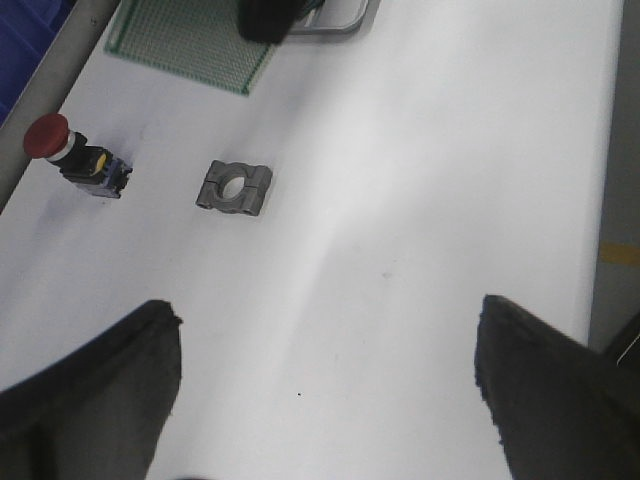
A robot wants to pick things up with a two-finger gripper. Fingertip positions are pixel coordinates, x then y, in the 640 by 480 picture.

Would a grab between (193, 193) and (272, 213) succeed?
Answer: Yes

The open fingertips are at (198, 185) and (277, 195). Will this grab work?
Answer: Yes

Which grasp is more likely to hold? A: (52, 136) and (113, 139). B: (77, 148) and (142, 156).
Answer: A

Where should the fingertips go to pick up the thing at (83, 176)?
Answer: [[48, 184], [98, 125]]

